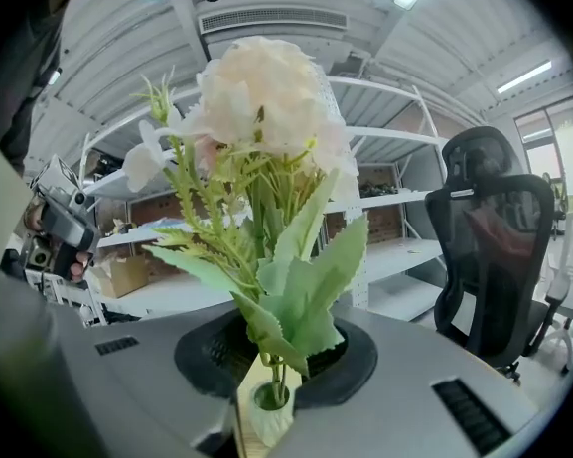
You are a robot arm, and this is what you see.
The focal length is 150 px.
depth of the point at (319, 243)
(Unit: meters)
Approx. 1.303 meters
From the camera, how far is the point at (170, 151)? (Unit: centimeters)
Approx. 63.9 centimeters
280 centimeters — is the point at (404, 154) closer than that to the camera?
Yes
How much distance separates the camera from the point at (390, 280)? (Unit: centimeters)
Approx. 137.9 centimeters
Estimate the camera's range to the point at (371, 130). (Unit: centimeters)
Approx. 74.8 centimeters
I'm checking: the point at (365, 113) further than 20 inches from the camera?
Yes
